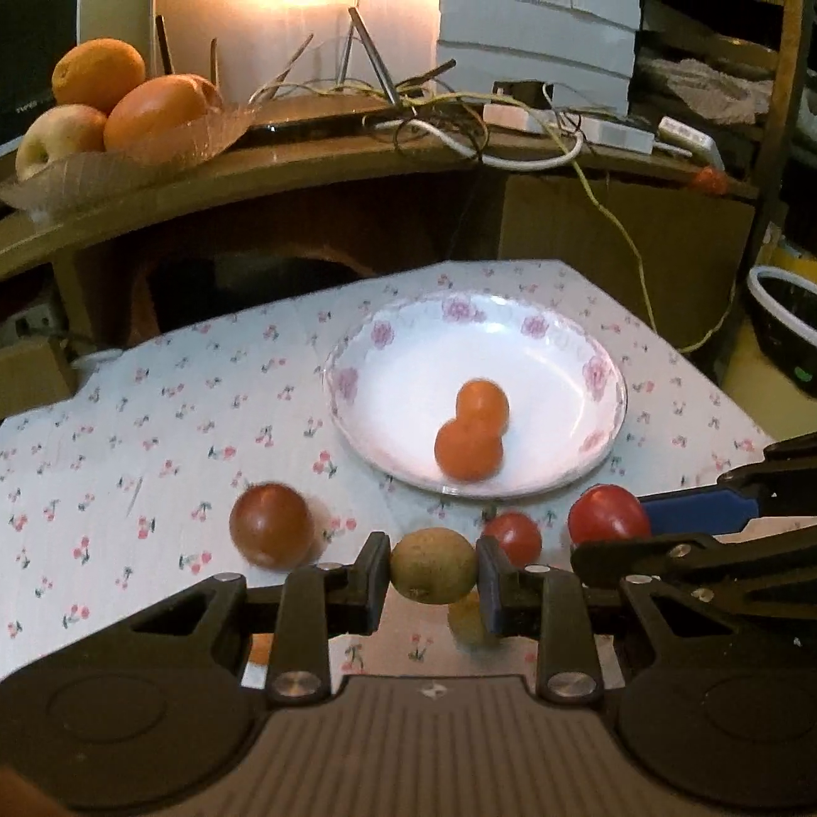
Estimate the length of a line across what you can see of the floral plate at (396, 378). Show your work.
Real span ≈ 17.1 cm
Opposite edges: (326, 363), (620, 427)
Apparent span = sqrt((620 - 326)^2 + (427 - 363)^2) = 301 px
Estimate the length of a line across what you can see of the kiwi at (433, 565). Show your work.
Real span ≈ 2.3 cm
Opposite edges: (433, 528), (433, 604)
Apparent span = 604 - 528 = 76 px
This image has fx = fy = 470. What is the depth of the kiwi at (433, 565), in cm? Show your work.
Depth = focal length * real span / apparent span = 470 * 2.3 / 76 = 14.2 cm
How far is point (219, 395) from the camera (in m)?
0.29
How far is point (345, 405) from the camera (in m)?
0.26
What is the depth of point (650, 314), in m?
0.51
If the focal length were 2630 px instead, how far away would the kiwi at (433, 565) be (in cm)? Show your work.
Depth = focal length * real span / apparent span = 2630 * 2.3 / 76 = 79.6 cm
